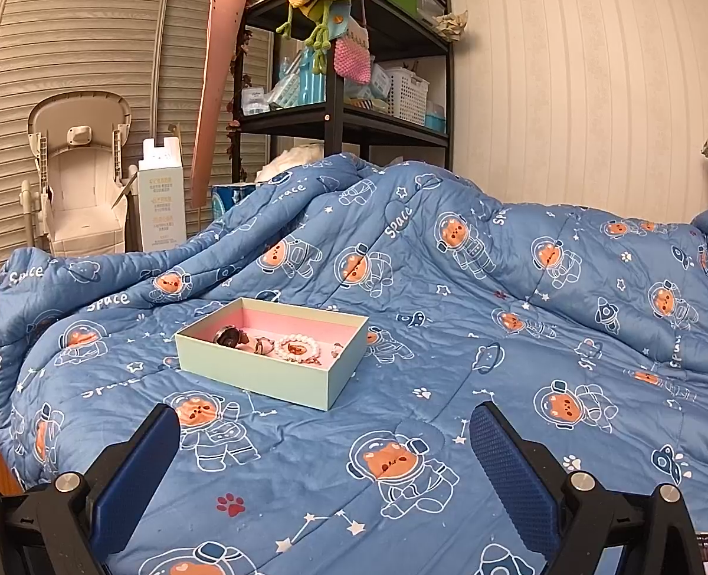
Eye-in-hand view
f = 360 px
does point 331,268 sit closer to the lens than point 577,486 does
Yes or no?
No

What depth would a depth sensor at the camera report for point 478,223?
About 65.4 cm

Between point 228,215 and point 268,36, how much farther out is the latter?
About 110.4 cm

Guess how far point 370,236 is from the lens.
About 64.0 cm

What distance is there between point 577,486 and point 331,268?
About 58.5 cm

What depth would a depth sensor at the camera report for point 476,286?
About 63.5 cm

